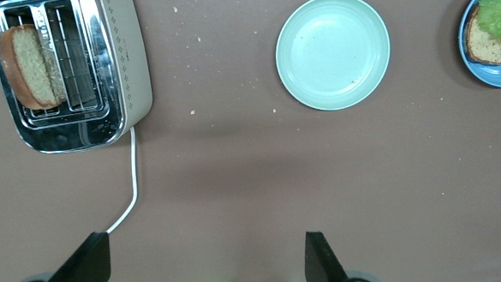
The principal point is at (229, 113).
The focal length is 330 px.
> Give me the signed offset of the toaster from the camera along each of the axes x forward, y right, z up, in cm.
(40.7, -18.2, 12.5)
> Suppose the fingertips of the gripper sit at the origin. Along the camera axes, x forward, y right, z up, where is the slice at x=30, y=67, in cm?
(22.9, -22.8, 11.7)
